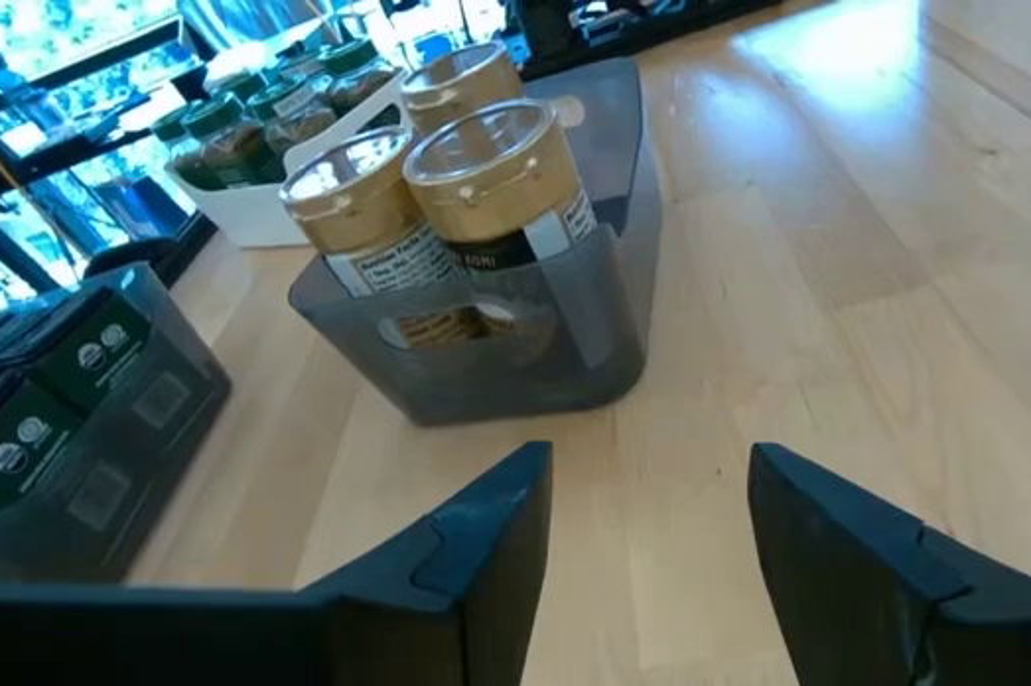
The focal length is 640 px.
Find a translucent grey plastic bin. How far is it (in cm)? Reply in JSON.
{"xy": [564, 365], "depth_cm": 25.7}
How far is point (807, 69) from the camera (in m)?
0.45
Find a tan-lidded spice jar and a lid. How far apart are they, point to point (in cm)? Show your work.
Tan-lidded spice jar: pixel (468, 79), depth ~ 28.8 cm
Lid: pixel (355, 52), depth ~ 47.1 cm
Gap across the image ~ 15.8 cm
Depth gap = 47.1 - 28.8 = 18.3 cm
Straight-line distance = sqrt(gap across the image**2 + depth gap**2) = sqrt(15.8**2 + 18.3**2) = 24.2 cm
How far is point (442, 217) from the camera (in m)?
0.22
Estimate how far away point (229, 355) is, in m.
0.41
